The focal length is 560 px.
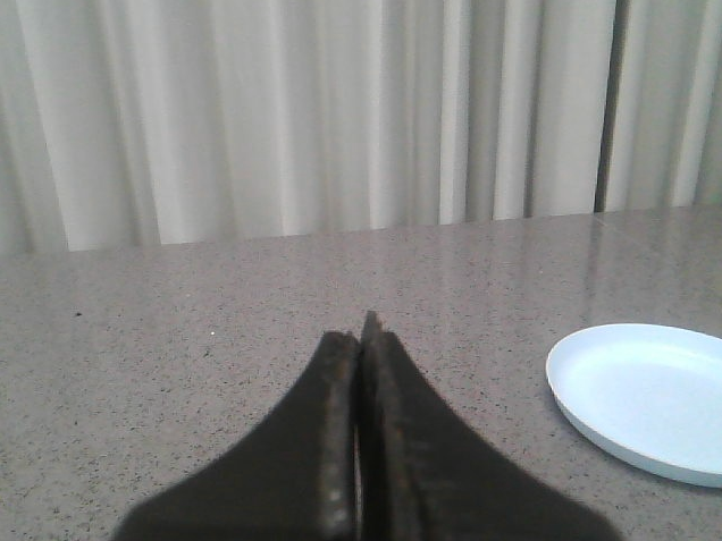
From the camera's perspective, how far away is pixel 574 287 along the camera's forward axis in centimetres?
62.2

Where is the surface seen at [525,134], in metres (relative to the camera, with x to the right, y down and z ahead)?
(0.244, -0.203, 0.824)

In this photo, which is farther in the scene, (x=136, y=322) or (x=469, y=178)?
(x=469, y=178)

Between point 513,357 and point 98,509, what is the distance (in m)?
0.339

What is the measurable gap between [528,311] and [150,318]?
1.305ft

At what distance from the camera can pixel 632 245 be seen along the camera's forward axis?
28.80 inches

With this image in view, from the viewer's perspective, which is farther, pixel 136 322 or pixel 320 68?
pixel 320 68

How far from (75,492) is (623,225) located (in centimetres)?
74.3

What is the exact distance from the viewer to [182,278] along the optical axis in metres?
0.692

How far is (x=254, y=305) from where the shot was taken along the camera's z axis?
616mm

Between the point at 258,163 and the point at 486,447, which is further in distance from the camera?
the point at 258,163

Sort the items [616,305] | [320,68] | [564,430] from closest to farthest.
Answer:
[564,430] → [616,305] → [320,68]

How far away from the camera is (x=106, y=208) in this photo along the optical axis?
2.601 feet

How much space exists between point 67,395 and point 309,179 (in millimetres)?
441

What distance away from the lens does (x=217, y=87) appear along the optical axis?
0.761m

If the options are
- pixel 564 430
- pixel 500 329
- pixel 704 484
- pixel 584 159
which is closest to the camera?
pixel 704 484

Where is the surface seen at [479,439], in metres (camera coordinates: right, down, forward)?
(0.017, 0.024, 0.079)

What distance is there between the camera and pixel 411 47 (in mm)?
760

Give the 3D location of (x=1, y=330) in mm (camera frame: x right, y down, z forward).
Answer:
(-373, 62, 587)

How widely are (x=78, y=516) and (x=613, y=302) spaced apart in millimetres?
511

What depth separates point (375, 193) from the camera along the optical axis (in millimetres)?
816

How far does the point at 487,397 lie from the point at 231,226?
1.695 feet

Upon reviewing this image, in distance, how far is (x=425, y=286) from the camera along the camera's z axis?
0.642 m
